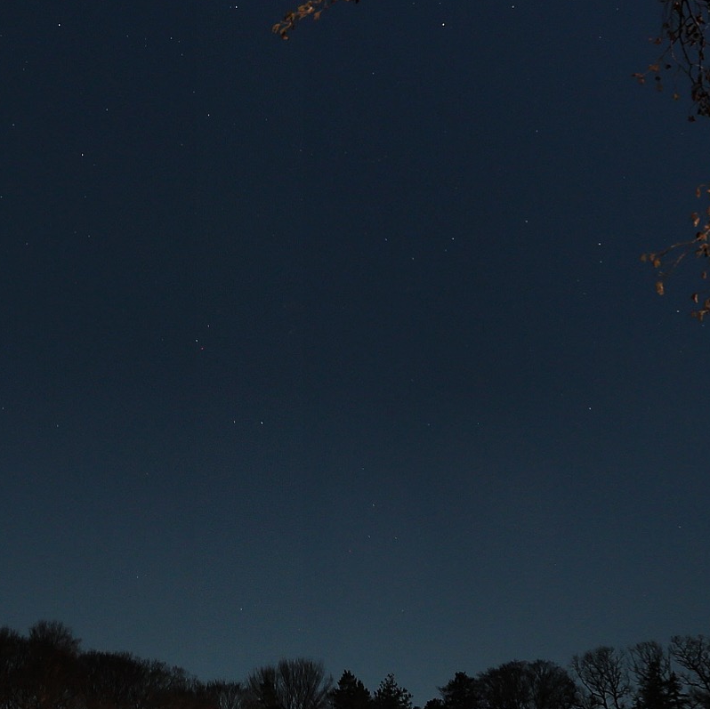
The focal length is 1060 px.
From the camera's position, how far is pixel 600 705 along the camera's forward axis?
6620 centimetres

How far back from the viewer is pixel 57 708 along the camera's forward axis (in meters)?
40.4

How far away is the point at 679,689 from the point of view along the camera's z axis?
63.7 metres

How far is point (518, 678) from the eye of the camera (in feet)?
236

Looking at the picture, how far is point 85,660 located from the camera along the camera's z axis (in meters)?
47.2

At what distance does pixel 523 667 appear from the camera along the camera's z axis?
72321 millimetres

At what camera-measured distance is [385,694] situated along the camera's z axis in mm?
70946
